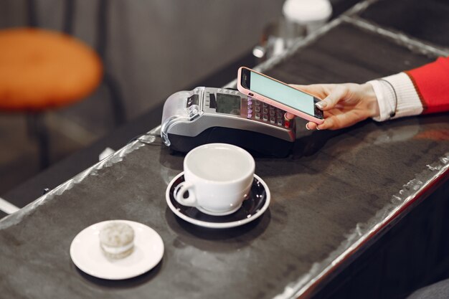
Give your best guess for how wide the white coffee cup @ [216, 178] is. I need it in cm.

10 cm

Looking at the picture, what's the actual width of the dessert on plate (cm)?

5 cm

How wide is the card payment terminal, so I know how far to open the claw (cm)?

8 cm

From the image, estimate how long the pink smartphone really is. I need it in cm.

14 cm

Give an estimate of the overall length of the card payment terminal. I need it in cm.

19 cm

